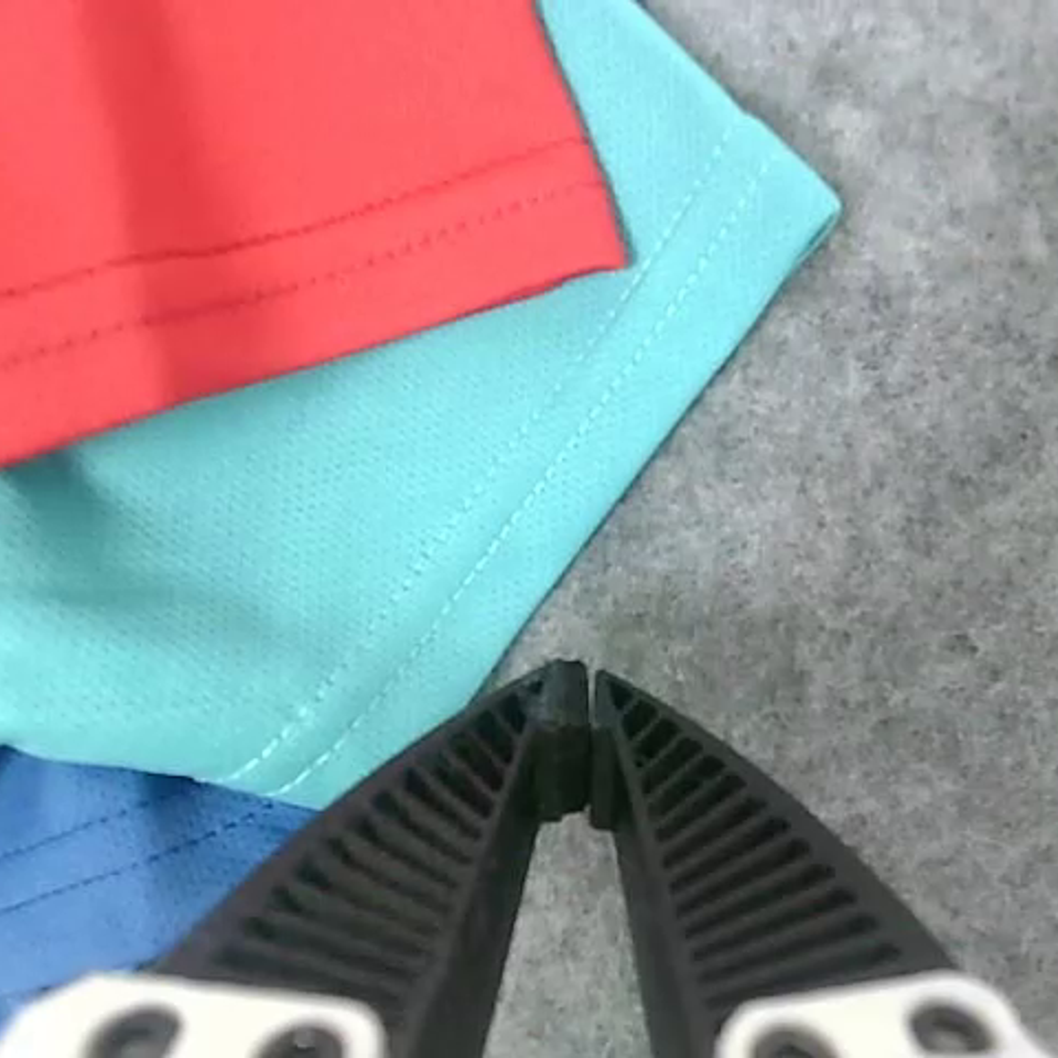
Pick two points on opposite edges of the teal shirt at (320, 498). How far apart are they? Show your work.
Actual size ≈ 12.8 cm
Endpoints: (12, 746), (774, 135)
Apparent size = √((774 - 12)² + (746 - 135)²) = 977 px
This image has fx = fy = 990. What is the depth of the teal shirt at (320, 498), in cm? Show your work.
Distance = focal length × actual size / apparent size = 990 × 12.8 / 977 = 13.0 cm
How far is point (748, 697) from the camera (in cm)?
13.5
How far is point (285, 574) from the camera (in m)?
0.135
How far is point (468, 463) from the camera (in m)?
0.137
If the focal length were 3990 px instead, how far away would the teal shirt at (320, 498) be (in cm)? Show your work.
Distance = focal length × actual size / apparent size = 3990 × 12.8 / 977 = 52.3 cm
